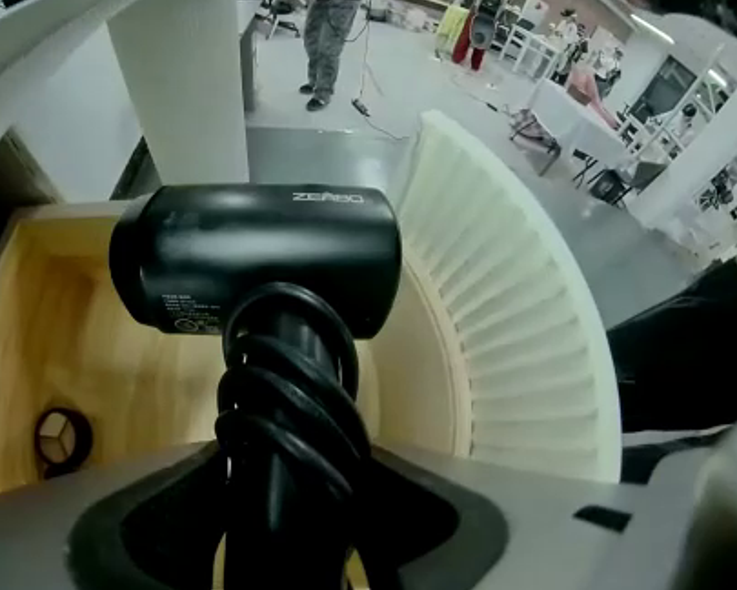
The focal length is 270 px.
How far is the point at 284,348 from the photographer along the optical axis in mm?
92

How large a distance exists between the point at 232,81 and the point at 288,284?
28.05 inches

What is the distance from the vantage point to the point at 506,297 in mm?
131

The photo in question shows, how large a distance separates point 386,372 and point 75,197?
3.116ft

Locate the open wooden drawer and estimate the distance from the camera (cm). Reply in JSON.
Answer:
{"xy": [40, 325], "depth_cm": 11.6}

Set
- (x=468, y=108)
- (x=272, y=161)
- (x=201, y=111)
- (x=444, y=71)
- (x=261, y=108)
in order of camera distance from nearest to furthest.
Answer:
(x=201, y=111) → (x=272, y=161) → (x=261, y=108) → (x=468, y=108) → (x=444, y=71)

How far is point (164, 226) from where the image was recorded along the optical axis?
0.092 m

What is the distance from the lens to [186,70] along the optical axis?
0.385 metres

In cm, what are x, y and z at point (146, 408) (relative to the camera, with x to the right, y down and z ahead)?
(-16.8, 9.1, 15.7)

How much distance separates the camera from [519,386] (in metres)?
0.123

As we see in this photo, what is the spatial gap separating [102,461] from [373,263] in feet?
0.801

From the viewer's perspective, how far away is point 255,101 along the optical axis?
4.911 ft

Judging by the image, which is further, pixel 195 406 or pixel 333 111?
pixel 333 111

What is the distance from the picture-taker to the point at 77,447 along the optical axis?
0.113m

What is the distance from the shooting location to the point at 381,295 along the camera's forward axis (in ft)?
0.404

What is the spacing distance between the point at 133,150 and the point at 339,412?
1255 mm

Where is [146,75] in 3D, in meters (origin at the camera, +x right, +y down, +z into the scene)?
(-0.399, -0.458, 0.346)

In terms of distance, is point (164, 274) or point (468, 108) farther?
point (468, 108)

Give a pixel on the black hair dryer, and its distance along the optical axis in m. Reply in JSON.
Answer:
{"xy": [259, 259], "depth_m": 0.104}
